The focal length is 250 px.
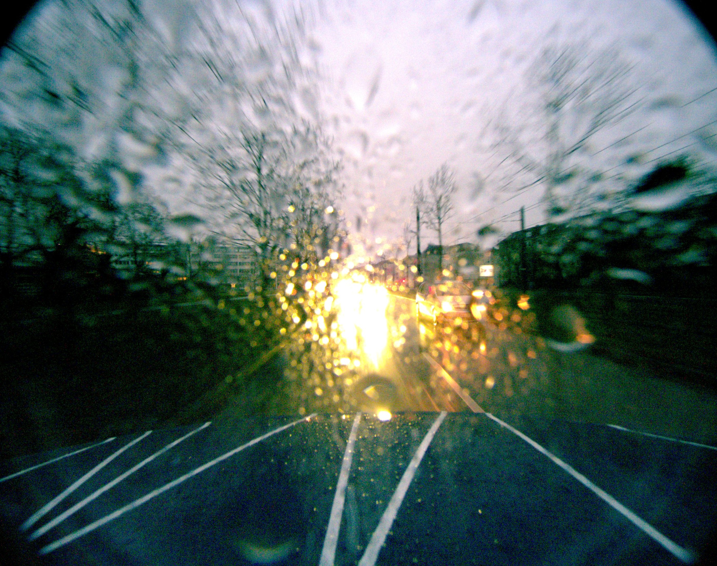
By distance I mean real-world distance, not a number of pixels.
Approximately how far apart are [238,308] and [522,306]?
56.5 ft

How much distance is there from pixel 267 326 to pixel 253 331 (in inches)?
37.3

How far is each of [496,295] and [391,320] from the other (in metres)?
20.7

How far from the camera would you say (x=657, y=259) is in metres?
24.6

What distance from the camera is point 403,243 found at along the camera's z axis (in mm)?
27783

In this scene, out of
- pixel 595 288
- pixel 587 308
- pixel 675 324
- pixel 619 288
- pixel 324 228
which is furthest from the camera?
pixel 595 288

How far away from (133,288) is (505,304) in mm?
31480

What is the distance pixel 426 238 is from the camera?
76.1ft

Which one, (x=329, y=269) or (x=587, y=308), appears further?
(x=329, y=269)

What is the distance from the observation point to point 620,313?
10953mm

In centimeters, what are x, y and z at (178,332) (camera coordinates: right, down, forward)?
(-570, 146, 793)

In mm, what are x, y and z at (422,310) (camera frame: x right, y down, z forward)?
(2494, 990, 10009)

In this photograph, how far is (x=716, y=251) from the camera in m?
17.9

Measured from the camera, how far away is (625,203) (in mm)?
27344

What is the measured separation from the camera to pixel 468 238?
23152 millimetres

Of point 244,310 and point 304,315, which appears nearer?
point 304,315

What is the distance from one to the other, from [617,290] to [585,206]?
16477mm

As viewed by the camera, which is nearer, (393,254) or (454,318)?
(454,318)

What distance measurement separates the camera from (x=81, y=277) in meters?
43.9

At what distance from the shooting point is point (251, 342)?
671cm

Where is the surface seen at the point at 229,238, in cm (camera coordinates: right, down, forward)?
(-769, -281, 1488)

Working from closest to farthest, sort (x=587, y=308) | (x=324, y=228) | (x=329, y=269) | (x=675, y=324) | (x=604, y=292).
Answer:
(x=675, y=324), (x=587, y=308), (x=324, y=228), (x=604, y=292), (x=329, y=269)

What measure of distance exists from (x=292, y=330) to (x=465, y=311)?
6.08 m
